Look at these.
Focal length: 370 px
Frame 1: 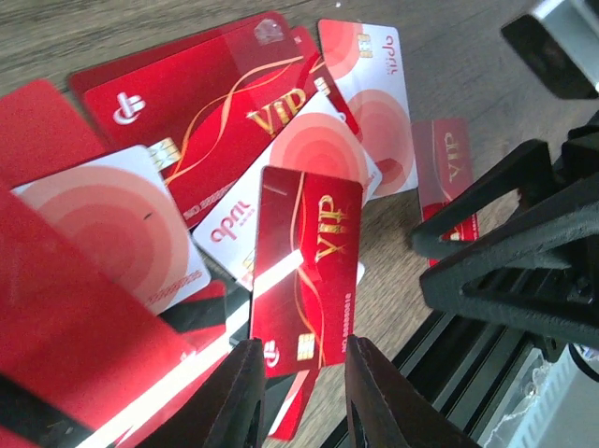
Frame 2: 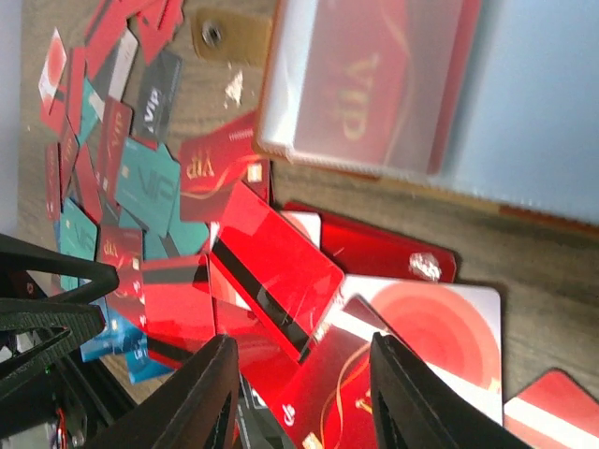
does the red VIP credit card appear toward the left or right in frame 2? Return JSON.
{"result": "left"}
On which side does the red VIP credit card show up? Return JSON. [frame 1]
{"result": "left"}
